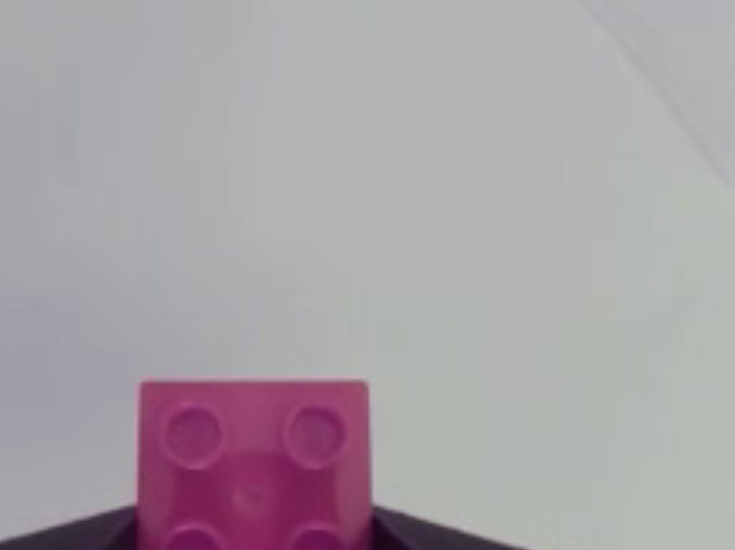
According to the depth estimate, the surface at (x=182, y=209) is 237 mm from the camera.
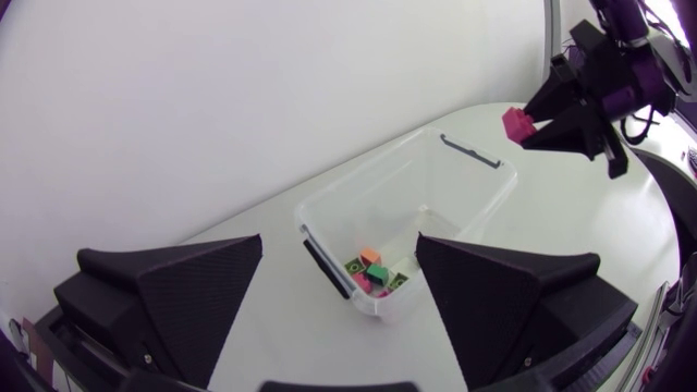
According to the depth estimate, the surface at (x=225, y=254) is 74 mm from the camera.
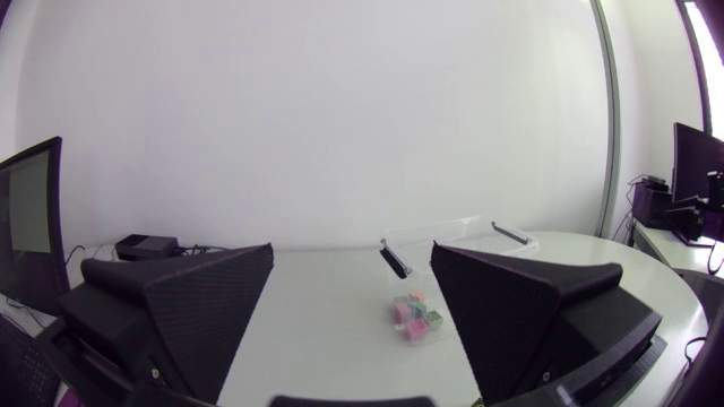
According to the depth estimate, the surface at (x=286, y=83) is 706 mm from the camera.
